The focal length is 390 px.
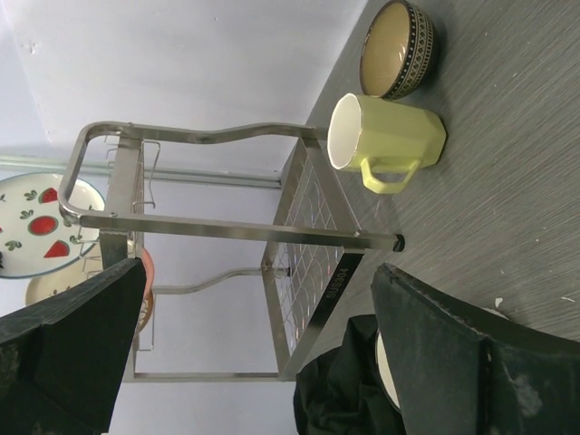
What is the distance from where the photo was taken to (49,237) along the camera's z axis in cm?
54.9

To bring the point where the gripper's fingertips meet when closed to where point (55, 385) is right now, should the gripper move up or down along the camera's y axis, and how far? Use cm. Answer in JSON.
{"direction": "down", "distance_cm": 1.7}

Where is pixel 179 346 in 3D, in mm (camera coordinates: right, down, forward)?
(-253, 297, 881)

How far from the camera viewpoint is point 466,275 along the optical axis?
0.40m

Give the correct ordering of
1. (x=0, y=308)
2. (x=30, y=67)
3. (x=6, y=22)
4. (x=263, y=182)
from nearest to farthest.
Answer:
1. (x=6, y=22)
2. (x=30, y=67)
3. (x=0, y=308)
4. (x=263, y=182)

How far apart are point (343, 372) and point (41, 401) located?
49.5 cm

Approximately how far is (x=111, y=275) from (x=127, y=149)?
0.46 meters

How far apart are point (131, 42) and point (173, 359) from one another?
0.67 m

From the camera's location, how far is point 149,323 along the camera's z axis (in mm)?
882

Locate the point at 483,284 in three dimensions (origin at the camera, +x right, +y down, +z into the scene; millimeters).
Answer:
(182, 63, 380)

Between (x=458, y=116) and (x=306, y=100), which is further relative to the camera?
(x=306, y=100)

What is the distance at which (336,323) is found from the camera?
0.69m

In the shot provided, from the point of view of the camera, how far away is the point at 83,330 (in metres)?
0.10

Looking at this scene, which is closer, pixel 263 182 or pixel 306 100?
pixel 306 100

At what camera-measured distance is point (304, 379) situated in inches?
23.07

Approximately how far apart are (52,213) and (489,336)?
64.2 centimetres

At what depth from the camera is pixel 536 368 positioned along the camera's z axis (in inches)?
2.46

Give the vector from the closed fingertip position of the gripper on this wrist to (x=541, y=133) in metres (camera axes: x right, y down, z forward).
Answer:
(0.217, -0.088, 0.183)

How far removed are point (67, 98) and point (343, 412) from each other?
0.81m

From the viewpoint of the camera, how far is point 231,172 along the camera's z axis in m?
1.10

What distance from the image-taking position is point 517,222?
34.9 cm

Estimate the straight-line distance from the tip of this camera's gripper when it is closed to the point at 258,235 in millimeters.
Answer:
311

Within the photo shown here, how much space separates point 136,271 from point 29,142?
1004mm

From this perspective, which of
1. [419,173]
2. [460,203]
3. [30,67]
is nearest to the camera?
[460,203]

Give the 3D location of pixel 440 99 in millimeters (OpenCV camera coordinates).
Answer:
(169, -133, 454)

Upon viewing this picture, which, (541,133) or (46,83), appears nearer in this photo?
(541,133)

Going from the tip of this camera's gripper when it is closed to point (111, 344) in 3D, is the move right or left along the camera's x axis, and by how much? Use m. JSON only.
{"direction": "left", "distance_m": 0.041}
